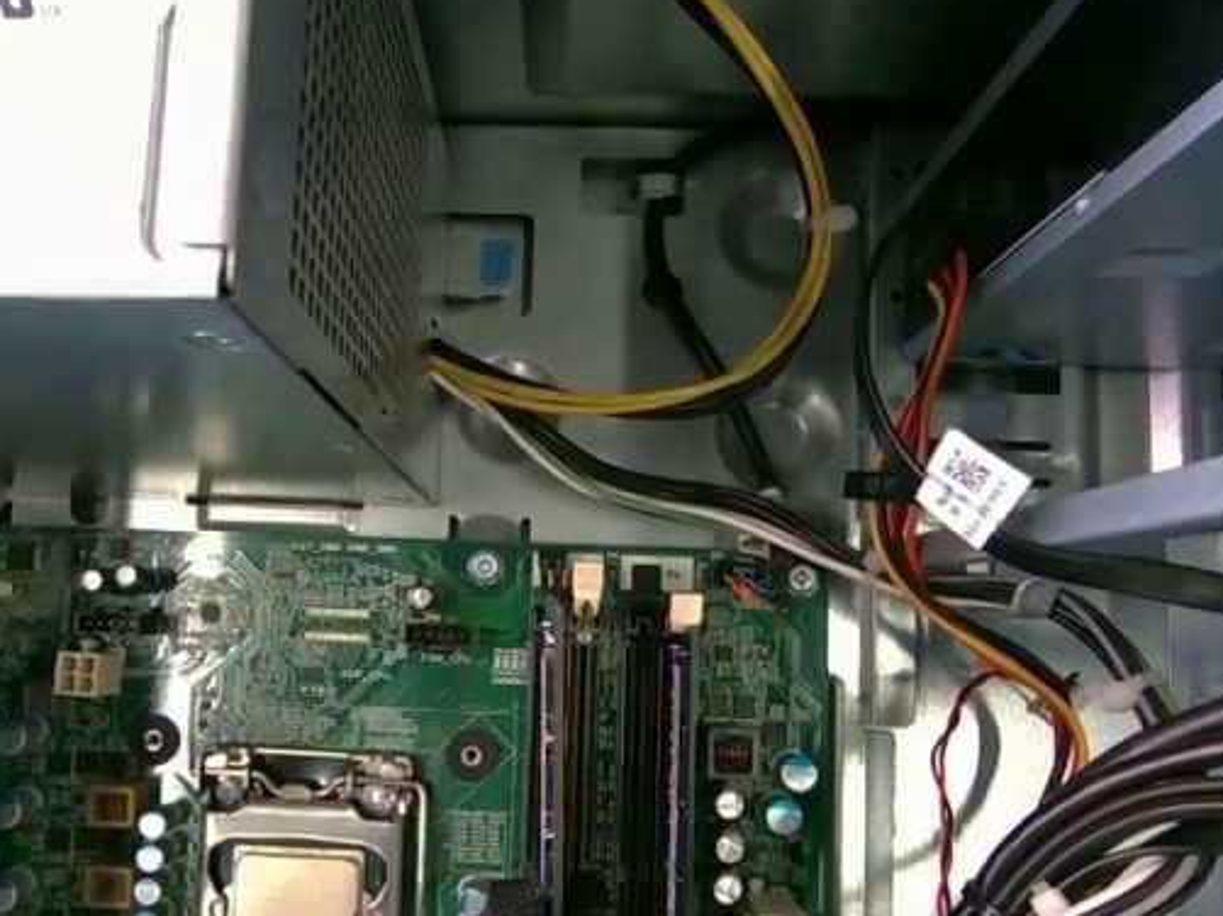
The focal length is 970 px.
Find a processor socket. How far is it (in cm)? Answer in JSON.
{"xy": [313, 834], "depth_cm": 21.6}
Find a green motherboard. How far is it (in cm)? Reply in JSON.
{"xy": [105, 744], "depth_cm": 22.6}
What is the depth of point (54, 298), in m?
0.09
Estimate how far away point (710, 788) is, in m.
0.21
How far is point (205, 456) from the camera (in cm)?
17.8
